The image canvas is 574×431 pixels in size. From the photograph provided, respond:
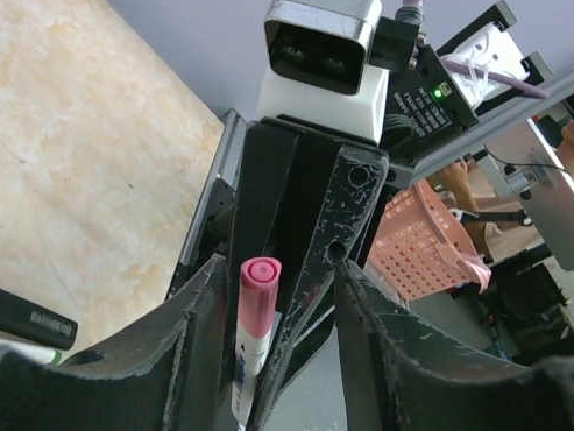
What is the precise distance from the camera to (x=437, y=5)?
682 millimetres

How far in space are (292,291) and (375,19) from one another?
111mm

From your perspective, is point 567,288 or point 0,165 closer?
point 0,165

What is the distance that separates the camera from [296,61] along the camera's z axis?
0.191 meters

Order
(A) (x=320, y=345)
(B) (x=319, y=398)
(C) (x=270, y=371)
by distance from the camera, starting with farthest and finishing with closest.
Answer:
(B) (x=319, y=398), (A) (x=320, y=345), (C) (x=270, y=371)

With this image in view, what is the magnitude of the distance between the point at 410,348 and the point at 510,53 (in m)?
0.445

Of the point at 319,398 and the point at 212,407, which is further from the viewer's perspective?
the point at 319,398

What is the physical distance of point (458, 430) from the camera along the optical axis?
0.052 m

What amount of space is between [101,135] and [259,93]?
0.353 meters

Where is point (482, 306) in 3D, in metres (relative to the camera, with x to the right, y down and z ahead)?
(2.032, 0.950, 4.747)

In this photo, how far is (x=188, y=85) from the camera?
0.774 metres

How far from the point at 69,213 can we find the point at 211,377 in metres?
0.345

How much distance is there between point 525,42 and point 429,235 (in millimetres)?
377

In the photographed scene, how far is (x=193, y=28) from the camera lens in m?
0.716

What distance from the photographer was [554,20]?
2.265ft

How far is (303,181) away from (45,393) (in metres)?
0.166

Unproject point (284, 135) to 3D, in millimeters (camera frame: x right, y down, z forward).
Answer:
(-1, -34, 193)

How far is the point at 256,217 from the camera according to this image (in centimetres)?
19.5

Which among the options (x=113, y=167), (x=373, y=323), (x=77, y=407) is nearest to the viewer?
(x=77, y=407)

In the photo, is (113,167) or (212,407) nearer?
(212,407)

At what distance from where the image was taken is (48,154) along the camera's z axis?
1.377ft

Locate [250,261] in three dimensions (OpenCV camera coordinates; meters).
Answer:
(-0.011, 0.014, 0.140)

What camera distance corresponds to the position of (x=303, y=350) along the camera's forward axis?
0.215 m
